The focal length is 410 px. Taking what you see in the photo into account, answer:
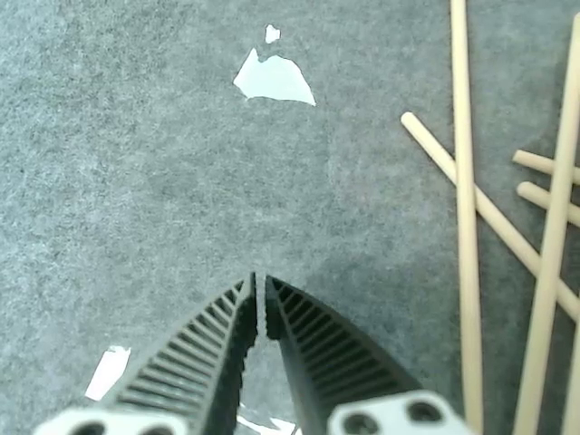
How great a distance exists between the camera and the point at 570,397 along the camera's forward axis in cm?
12.7

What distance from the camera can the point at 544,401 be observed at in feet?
0.44

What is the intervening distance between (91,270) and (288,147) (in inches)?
4.02

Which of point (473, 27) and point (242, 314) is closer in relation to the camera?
point (242, 314)

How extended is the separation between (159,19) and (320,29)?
0.273ft

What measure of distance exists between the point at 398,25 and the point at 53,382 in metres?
0.21

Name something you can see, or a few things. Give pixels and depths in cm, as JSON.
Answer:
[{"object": "scrap", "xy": [273, 77], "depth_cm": 18.4}]

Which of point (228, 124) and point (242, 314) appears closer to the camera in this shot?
point (242, 314)

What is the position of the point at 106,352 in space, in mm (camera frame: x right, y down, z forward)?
(-76, 56, 171)

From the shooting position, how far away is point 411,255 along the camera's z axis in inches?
6.03

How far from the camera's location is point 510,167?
15.3cm

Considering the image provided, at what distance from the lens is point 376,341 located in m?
0.15

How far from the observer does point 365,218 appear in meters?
0.16

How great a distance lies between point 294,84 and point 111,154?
92mm

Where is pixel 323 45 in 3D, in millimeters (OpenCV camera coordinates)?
(15, -77, 183)

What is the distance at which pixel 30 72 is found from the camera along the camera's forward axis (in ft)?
0.71

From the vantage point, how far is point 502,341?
0.14 metres

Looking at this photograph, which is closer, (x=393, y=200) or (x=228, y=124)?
(x=393, y=200)
